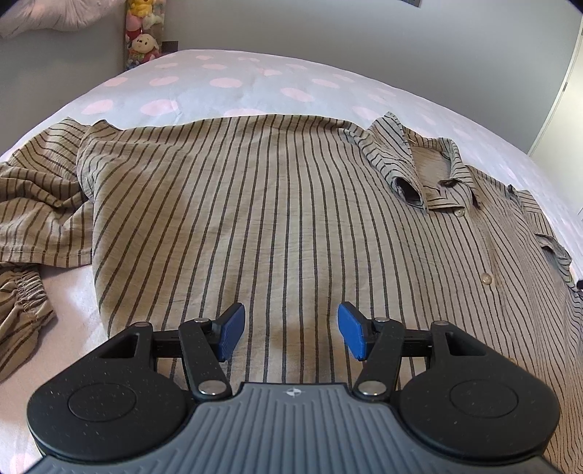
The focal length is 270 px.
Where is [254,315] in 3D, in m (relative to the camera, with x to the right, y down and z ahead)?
(-0.027, 0.049, 0.181)

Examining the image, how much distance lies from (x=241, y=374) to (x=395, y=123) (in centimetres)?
43.1

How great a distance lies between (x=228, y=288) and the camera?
0.19m

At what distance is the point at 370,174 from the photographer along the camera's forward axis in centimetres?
32.9

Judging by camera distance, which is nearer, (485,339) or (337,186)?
(485,339)

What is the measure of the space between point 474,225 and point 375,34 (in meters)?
1.67

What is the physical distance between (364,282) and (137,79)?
26.10 inches

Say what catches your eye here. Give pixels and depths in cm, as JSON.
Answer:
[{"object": "striped shirt", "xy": [284, 218], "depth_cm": 24.7}, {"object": "polka-dot bedspread", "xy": [226, 83], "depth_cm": 48.7}]

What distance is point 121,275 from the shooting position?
0.518 feet

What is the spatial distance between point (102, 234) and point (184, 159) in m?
0.14

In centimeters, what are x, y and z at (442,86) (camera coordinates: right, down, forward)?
(104.5, -111.5, 145.8)

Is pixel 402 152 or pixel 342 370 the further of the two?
pixel 402 152

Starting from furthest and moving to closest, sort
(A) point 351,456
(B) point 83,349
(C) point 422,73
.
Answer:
1. (C) point 422,73
2. (B) point 83,349
3. (A) point 351,456

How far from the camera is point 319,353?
0.555 ft

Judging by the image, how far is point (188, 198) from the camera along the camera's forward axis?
0.24m

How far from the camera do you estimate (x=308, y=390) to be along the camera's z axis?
63 mm

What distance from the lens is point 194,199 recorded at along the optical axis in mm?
238

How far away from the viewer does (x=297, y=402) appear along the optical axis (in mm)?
59
